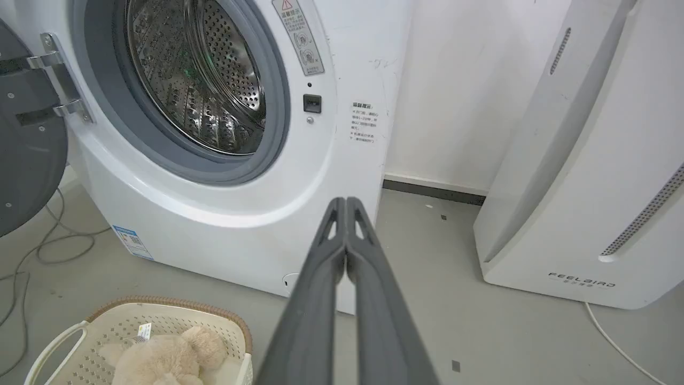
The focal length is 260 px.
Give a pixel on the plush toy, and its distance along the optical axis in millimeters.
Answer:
[165, 357], 405 millimeters

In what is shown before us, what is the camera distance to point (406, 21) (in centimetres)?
24.1

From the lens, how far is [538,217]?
0.49 meters

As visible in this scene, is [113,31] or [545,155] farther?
[545,155]

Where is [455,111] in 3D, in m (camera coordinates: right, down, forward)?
(0.339, -0.230, 0.769)

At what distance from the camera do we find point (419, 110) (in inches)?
31.39

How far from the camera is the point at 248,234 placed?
0.48 metres

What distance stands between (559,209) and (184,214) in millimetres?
704

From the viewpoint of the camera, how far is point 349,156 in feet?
1.09

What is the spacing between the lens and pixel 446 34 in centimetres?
66.6

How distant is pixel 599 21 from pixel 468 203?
0.65m

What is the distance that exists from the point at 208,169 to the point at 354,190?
10.66 inches

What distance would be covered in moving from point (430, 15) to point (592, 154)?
48.9 centimetres

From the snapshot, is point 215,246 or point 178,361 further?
point 215,246

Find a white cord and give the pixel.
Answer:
[615, 343]

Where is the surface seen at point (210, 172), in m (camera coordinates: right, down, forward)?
(-0.219, -0.028, 0.445)

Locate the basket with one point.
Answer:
[177,314]

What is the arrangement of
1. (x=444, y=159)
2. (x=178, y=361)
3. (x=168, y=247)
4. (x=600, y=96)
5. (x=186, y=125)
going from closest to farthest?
(x=600, y=96) → (x=178, y=361) → (x=186, y=125) → (x=168, y=247) → (x=444, y=159)

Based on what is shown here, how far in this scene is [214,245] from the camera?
539 mm

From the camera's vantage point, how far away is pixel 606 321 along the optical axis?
587 millimetres
